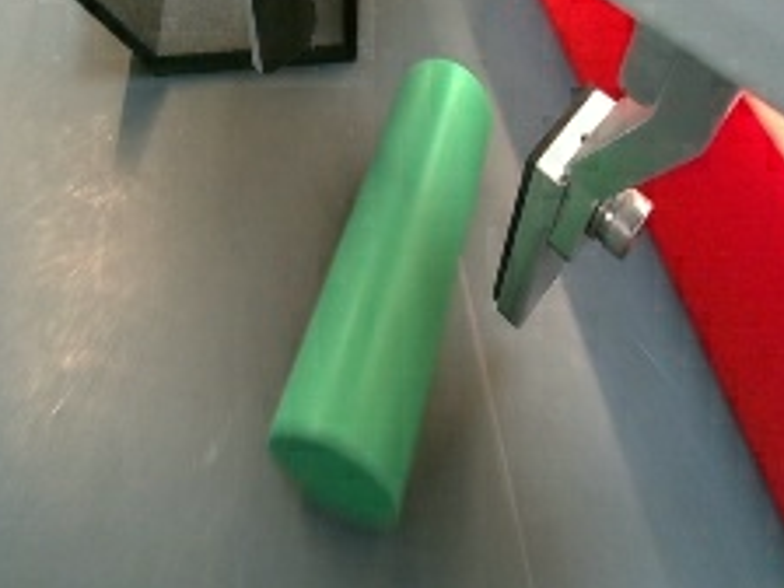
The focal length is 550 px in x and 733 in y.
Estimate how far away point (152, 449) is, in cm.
14.1
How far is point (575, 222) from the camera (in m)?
0.117
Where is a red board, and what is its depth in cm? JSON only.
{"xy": [736, 229], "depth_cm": 14.6}
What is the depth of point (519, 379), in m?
0.155
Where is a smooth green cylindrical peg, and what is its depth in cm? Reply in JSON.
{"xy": [348, 421], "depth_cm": 11.4}
